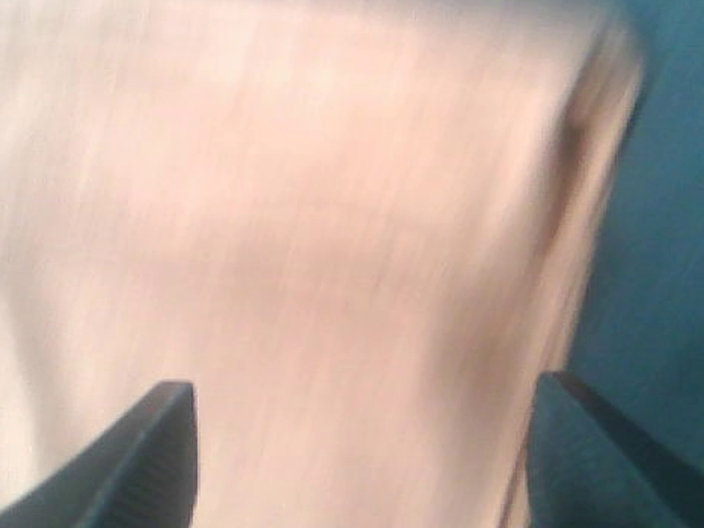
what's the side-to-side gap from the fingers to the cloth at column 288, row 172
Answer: left 1.7 cm
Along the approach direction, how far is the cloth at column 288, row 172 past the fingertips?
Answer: 9.5 cm
